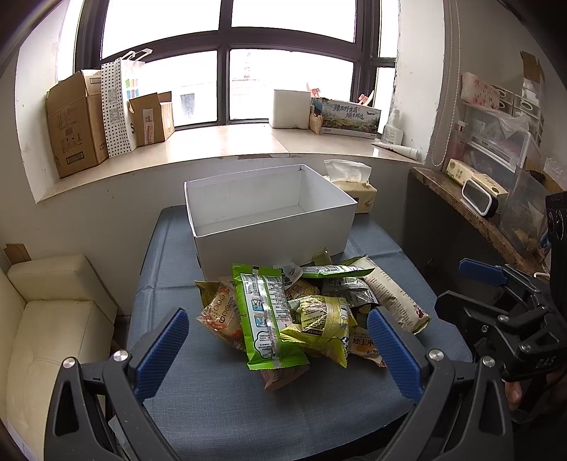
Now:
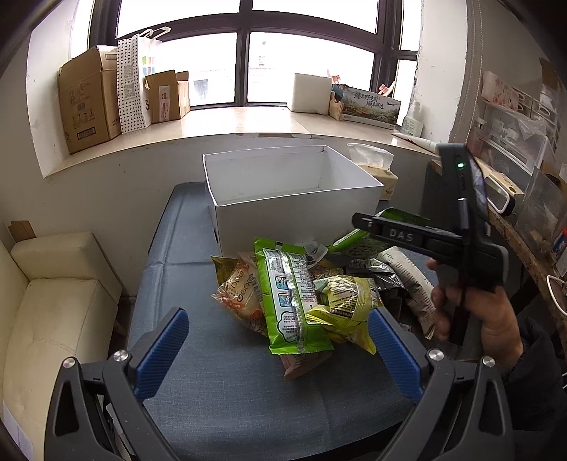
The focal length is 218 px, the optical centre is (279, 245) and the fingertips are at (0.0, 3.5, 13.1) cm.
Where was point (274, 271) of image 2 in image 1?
[250, 295]
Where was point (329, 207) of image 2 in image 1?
[305, 228]
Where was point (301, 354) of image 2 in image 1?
[277, 369]
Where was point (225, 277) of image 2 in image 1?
[208, 300]
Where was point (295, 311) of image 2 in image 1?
[270, 330]
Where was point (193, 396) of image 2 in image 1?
[185, 409]
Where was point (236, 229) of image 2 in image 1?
[216, 256]
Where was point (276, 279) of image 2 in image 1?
[252, 302]
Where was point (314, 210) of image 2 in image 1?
[291, 232]
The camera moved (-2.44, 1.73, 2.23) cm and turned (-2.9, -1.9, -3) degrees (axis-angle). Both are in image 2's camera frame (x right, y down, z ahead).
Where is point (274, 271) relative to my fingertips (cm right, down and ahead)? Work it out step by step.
Match in image 1: (250, 295)
Lens distortion: small
With the camera's turn undone = (250, 295) rotated by (2.9, 1.9, 3) degrees = (255, 282)
Parallax in x = 255 - 274 = -19 px
Pixels from centre = 255 - 279 = -24 px
Depth = (focal length · move right - pixels from centre · move ahead) / parallax = (218 · (-2.44) - (-24) · 2.23) / (-19) = (-531.92 - (-53.52)) / (-19) = -478.4 / (-19) = 25.2 cm
Right of the camera = (x - centre x) · depth / focal length = (274 - 279) · 25.2 / 218 = -0.6 cm
Down from the camera = (y - centre y) · depth / focal length = (271 - 245) · 25.2 / 218 = 3.0 cm
From the fingertips = (right, down, depth) - fingertips = (-0.6, 3.0, 25.2) - (0.0, 3.5, 13.1) = (-0.6, -0.5, 12.1) cm
Between the fingers? no
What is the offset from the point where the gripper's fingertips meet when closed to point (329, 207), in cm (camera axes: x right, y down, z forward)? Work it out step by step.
Match in image 1: (305, 228)
Lens distortion: too large to triangulate
Depth ≈ 32.8 cm
Right of the camera ≈ 7.7 cm
Down from the camera ≈ -5.9 cm
From the fingertips = (right, down, depth) - fingertips = (7.7, -5.9, 32.8) - (0.0, 3.5, 13.1) = (7.7, -9.4, 19.7) cm
Between the fingers? no
